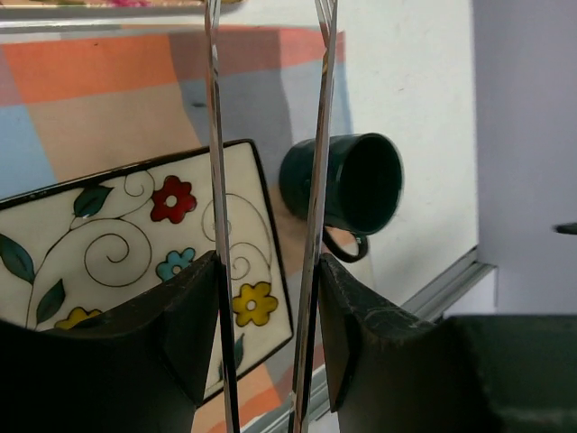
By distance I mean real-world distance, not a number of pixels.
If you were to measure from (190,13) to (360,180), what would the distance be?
0.686ft

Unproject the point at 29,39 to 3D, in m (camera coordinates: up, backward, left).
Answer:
(0.110, -0.213, 0.154)

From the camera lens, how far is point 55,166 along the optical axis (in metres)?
0.232

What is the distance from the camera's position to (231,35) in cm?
29.1

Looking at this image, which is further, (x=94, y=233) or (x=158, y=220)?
(x=158, y=220)

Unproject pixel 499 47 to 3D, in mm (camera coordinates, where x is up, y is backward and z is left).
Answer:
(261, -530, -331)

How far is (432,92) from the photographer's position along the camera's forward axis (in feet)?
1.599

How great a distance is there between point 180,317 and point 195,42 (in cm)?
24.9

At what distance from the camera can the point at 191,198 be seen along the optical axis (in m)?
0.285

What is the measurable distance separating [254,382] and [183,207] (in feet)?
0.654

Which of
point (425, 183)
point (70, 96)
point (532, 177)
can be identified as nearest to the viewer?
point (70, 96)

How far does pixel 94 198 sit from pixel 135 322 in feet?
0.629

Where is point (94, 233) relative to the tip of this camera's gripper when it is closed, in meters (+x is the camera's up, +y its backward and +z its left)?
(0.008, -0.096, 0.125)

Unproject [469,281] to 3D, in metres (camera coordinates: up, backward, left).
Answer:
(-0.114, -0.646, -0.345)

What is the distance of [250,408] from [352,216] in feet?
0.737

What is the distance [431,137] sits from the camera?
50.3 centimetres

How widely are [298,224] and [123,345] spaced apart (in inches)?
12.21

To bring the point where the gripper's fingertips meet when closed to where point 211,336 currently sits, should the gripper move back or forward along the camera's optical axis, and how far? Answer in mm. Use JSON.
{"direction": "back", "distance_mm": 21}

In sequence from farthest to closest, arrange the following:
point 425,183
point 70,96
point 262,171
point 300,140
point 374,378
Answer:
1. point 425,183
2. point 300,140
3. point 262,171
4. point 70,96
5. point 374,378

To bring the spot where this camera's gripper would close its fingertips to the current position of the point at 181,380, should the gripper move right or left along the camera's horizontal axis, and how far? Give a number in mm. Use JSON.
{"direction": "left", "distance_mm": 21}

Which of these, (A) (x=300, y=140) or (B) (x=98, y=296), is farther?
(A) (x=300, y=140)

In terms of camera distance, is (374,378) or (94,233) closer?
(374,378)

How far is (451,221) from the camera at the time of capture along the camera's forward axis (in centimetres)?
57.7

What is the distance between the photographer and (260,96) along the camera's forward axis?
12.52 inches

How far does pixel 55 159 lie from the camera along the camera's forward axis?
9.10 inches

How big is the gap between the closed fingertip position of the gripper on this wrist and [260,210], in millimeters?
175

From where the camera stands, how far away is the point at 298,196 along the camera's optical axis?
32.7 centimetres
